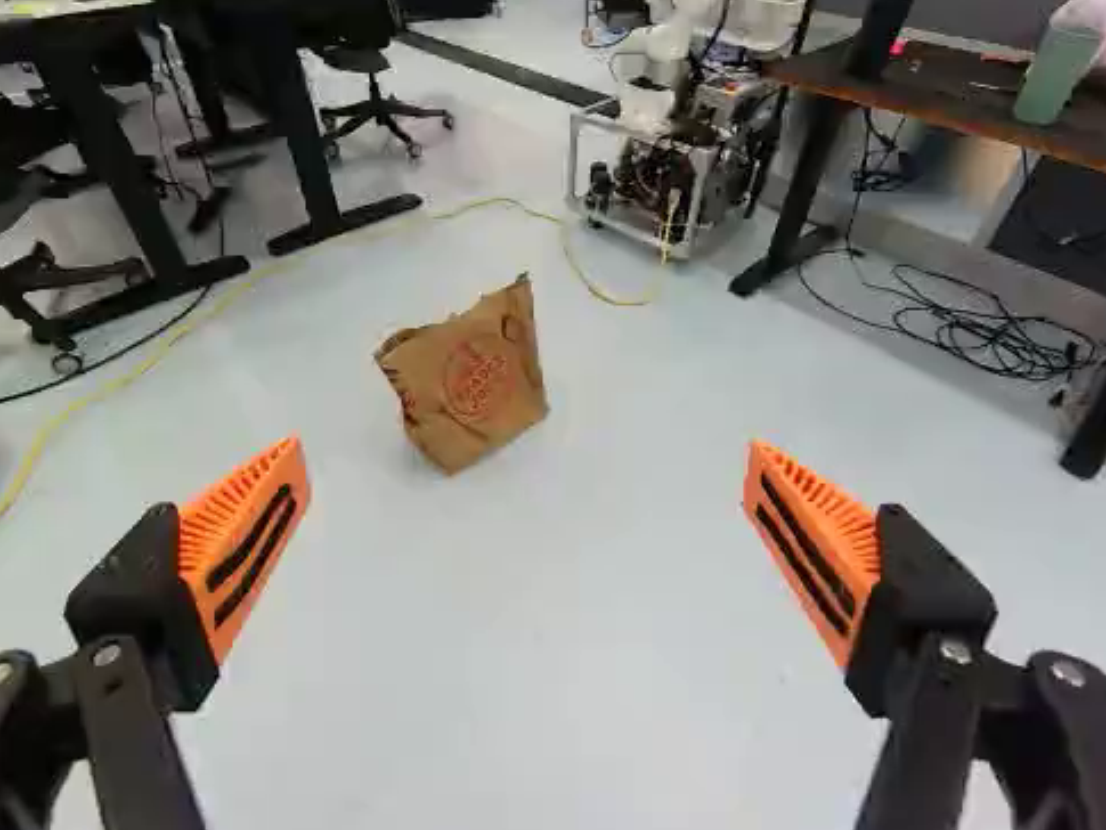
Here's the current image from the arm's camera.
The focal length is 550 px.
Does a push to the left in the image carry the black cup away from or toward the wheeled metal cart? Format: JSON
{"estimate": "toward"}
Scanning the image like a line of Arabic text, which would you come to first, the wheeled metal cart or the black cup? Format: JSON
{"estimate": "the black cup"}
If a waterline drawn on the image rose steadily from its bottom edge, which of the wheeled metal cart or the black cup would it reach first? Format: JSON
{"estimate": "the wheeled metal cart"}
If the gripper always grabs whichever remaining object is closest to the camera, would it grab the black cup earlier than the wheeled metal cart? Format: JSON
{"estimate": "yes"}
